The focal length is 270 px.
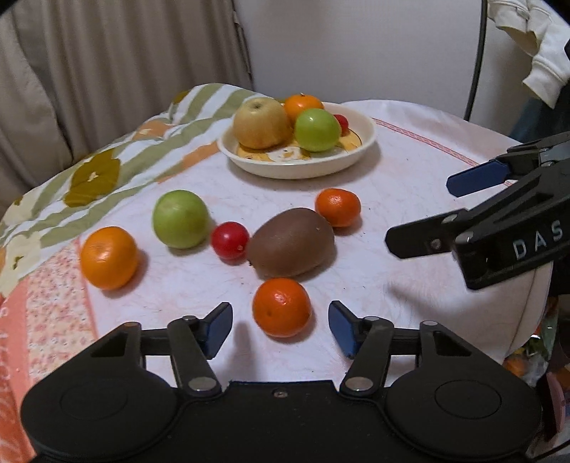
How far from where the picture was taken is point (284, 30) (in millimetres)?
909

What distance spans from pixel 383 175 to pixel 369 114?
0.195m

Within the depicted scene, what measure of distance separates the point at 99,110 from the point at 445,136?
4.418 ft

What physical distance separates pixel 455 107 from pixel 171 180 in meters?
0.839

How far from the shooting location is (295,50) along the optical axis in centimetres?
95.2

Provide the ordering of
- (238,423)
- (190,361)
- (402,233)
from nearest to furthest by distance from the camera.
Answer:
1. (238,423)
2. (190,361)
3. (402,233)

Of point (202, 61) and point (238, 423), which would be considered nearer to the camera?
point (238, 423)

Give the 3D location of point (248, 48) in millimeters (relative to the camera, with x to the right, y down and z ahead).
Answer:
(-179, -1082, 1148)

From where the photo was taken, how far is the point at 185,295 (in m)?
0.201

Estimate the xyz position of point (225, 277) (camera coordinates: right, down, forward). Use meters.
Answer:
(-0.044, 0.024, 0.209)

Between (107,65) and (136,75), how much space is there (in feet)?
0.554

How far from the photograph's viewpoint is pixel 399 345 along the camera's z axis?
0.092 m

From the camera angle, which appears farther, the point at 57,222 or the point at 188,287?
the point at 57,222

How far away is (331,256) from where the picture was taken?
0.209 m

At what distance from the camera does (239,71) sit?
122.8 centimetres

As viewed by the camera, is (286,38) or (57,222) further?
(286,38)

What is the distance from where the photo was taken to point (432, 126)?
0.331m

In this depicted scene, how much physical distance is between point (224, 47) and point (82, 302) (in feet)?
4.808

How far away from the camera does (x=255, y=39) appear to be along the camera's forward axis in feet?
3.500

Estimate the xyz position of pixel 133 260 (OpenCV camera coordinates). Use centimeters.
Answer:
(-12.9, 1.2, 20.9)

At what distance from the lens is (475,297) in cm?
16.4

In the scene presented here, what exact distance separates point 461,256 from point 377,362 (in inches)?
1.72

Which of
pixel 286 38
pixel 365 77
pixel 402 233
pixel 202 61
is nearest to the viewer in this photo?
pixel 402 233
